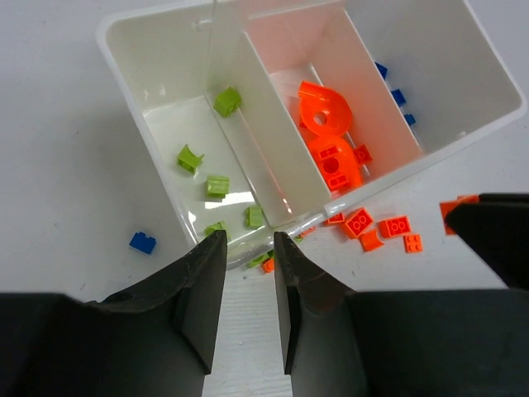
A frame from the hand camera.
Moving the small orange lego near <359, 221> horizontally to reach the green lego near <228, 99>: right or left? left
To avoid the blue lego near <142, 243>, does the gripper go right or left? right
